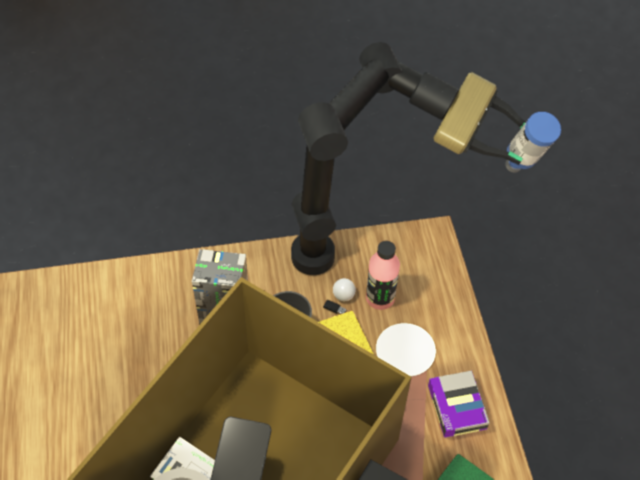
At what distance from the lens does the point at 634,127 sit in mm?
2978

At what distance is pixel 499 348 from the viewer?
2.501 m

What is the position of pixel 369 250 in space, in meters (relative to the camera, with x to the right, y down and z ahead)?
(0.091, 0.019, 1.711)

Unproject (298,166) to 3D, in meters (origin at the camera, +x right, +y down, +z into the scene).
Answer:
(-0.066, -0.226, 2.861)

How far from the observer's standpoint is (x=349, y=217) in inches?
108.24

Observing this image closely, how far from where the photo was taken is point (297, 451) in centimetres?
147.7

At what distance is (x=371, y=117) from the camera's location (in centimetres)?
298.5

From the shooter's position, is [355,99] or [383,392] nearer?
[383,392]

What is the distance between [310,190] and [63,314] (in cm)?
49.4

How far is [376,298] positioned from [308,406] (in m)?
0.225

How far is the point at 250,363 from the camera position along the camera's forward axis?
1567mm

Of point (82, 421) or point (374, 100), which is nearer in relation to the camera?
point (82, 421)

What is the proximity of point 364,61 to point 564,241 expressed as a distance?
129.9 centimetres

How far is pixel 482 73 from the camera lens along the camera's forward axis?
10.201ft

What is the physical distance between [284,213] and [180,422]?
1347 millimetres

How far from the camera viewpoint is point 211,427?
1499 mm

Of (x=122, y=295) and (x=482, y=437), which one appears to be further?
(x=122, y=295)
